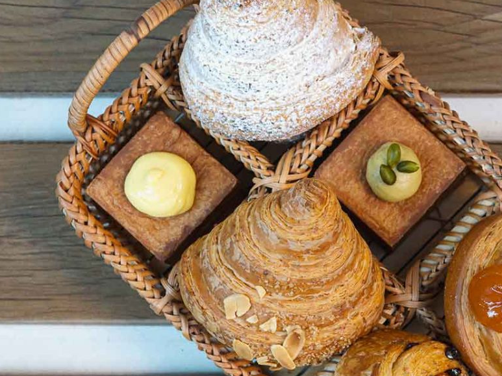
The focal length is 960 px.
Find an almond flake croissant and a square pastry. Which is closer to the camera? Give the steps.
Almond flake croissant: at (283, 278), depth ≈ 51.9 cm
Square pastry: at (356, 169), depth ≈ 58.8 cm
Depths: 51.9 < 58.8
Answer: almond flake croissant
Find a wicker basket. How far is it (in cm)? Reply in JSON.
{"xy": [286, 175], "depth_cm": 56.4}
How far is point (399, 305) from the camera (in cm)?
59.0
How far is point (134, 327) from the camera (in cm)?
64.8
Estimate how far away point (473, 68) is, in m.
0.656
